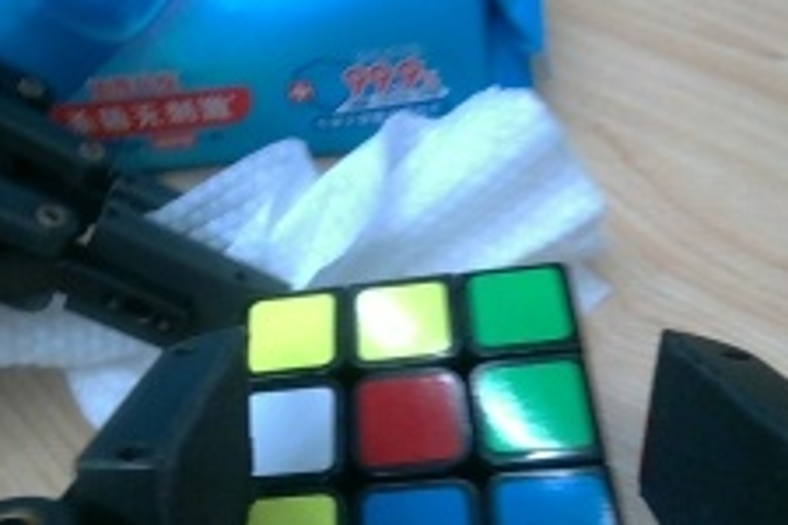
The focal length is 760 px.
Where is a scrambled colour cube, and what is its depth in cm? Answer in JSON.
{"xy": [422, 442], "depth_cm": 9.3}
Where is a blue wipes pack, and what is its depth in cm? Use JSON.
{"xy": [299, 36], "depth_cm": 19.3}
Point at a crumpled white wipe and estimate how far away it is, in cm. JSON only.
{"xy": [422, 176], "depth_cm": 16.0}
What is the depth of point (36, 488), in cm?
18.3
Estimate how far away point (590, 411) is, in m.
0.09
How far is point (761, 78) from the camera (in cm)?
22.5
